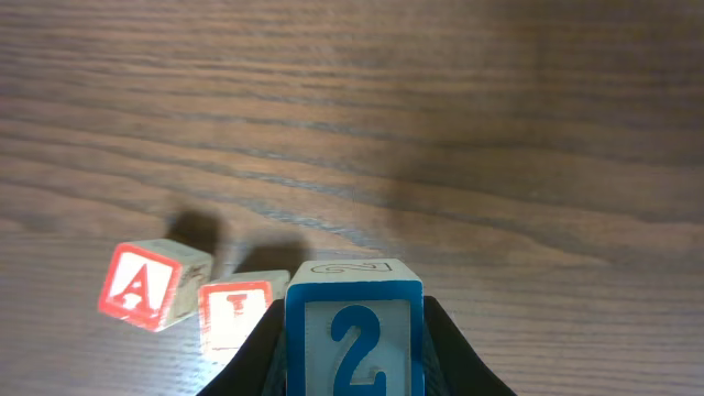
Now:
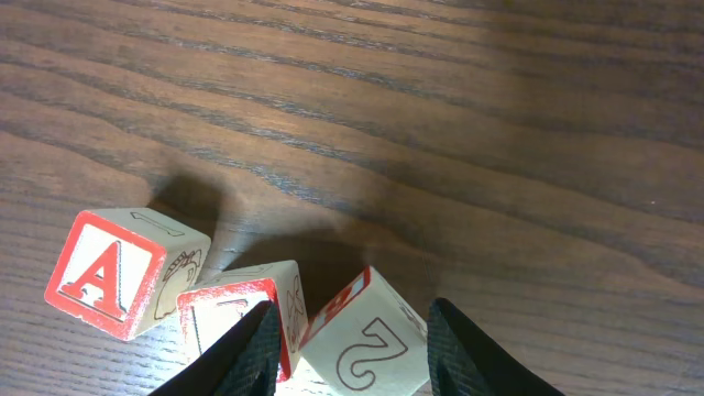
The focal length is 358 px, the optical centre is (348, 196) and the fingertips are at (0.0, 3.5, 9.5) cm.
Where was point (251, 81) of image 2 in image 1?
[232, 138]
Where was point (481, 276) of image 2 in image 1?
[414, 263]
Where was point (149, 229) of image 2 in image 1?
[167, 252]
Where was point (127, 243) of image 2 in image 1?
[153, 262]
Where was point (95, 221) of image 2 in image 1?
[129, 249]
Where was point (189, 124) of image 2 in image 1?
[190, 174]
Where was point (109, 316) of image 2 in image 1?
[144, 315]
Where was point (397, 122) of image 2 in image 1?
[340, 156]
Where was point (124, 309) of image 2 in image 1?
[155, 310]
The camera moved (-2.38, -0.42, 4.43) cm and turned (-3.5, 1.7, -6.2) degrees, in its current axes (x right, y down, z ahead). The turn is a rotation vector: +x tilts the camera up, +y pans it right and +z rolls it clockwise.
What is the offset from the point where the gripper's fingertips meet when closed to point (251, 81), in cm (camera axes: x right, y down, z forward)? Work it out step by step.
Match in image 1: (232, 138)
Lens distortion: small
Corrected for the turn = (232, 138) rotated by (3.5, -1.7, 6.2) degrees = (227, 102)
Disparity in x = 227 - 251 = -24 px
Pixels from centre = 227 - 348 = -121 px
Depth = (focal length × move right - pixels from centre × move ahead) / disparity = (358 × (-2.38) - (-121) × 4.43) / (-24) = (-852.04 - (-536.03)) / (-24) = -316.01 / (-24) = 13.2 cm
Right of the camera = (x - centre x) × depth / focal length = (251 - 348) × 13.2 / 358 = -3.6 cm
Down from the camera = (y - centre y) × depth / focal length = (81 - 196) × 13.2 / 358 = -4.2 cm
Offset = (right, down, depth) - fingertips = (-3.6, -4.2, 13.2) - (0.0, 3.5, 9.5) = (-3.6, -7.7, 3.7) cm
Between the fingers? no
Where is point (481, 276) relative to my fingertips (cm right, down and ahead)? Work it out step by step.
Match in image 1: (414, 263)
Lens distortion: small
Corrected for the turn = (414, 263) rotated by (3.5, -1.7, 6.2) degrees = (396, 246)
Disparity in x = 396 - 481 = -85 px
Pixels from centre = 396 - 348 = 48 px
Depth = (focal length × move right - pixels from centre × move ahead) / disparity = (358 × (-2.38) - 48 × 4.43) / (-85) = (-852.04 - 212.64) / (-85) = -1064.68 / (-85) = 12.5 cm
Right of the camera = (x - centre x) × depth / focal length = (481 - 348) × 12.5 / 358 = 4.6 cm
Down from the camera = (y - centre y) × depth / focal length = (276 - 196) × 12.5 / 358 = 2.8 cm
Offset = (right, down, depth) - fingertips = (4.6, 2.8, 12.5) - (0.0, 3.5, 9.5) = (4.6, -0.7, 3.0) cm
Between the fingers? no
